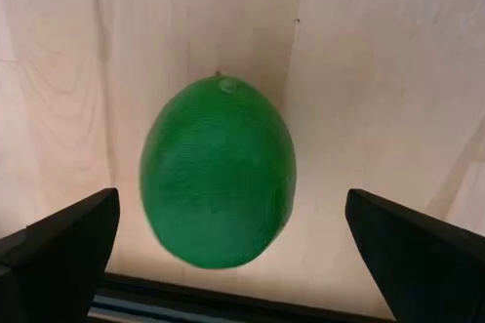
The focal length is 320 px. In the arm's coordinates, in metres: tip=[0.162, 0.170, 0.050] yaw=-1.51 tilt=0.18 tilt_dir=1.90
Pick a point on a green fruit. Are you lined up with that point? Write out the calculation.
Green fruit: at (218, 158)
Where the gripper would land: (237, 203)
Gap right in the picture ≈ -0.007 m
Gap up in the picture ≈ 0.015 m
Picture right, in the arm's axes = (cos(yaw), sin(yaw)) = (cos(-1.51), sin(-1.51)) = (0.061, -0.998)
Picture up, in the arm's axes = (-sin(yaw), cos(yaw)) = (0.998, 0.061)
Move = gap right × picture right + gap up × picture up = -0.007 × (0.061, -0.998) + 0.015 × (0.998, 0.061) = (0.015, 0.008) m
Target = tip + move = (0.162, 0.170) + (0.015, 0.008) = (0.177, 0.178) m
Length of the move = √(0.015² + 0.008²) = 0.017 m
Lined up (within 0.02 m)? 0.017 < 0.02, so yes
